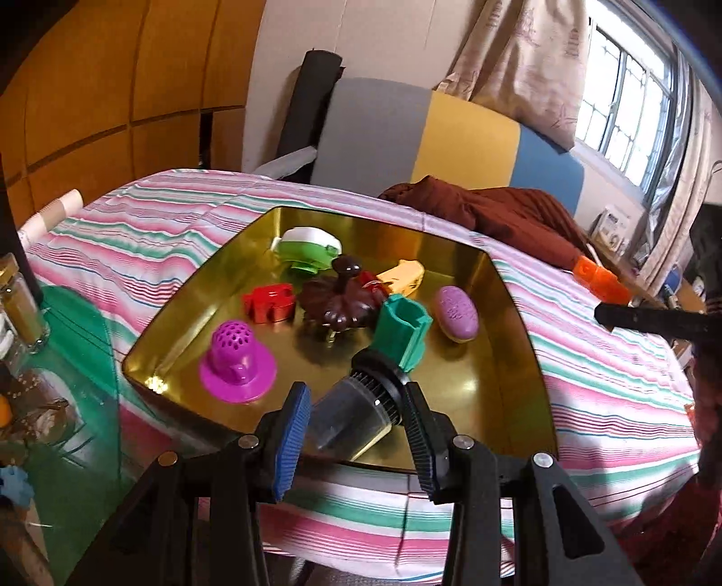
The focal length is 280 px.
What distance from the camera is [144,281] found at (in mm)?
242

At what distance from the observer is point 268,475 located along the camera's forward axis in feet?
0.21

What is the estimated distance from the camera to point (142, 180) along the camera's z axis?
48.1cm

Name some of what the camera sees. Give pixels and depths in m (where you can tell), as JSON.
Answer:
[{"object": "dark red blanket", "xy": [488, 212], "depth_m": 0.503}, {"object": "black cap", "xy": [381, 376], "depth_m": 0.142}, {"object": "gold tray", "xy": [510, 370], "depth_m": 0.208}, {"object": "green glass side table", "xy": [59, 361]}]

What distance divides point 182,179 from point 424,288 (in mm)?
584

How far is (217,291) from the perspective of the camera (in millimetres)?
227

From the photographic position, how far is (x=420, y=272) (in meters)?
0.29

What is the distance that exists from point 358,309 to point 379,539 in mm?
161

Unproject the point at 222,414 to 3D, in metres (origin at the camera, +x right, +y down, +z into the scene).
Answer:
(-0.087, 0.066, 0.160)

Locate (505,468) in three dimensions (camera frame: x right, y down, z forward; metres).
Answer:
(0.045, 0.047, 0.066)

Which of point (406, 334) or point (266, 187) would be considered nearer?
point (406, 334)

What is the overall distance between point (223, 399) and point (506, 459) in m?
0.16

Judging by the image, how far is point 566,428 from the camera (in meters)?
0.19

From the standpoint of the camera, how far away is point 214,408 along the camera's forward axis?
0.16 metres

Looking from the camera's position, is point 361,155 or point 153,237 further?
point 361,155

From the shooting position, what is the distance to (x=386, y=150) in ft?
2.86

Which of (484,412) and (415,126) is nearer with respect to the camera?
(484,412)

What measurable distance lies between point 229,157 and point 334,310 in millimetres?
1270
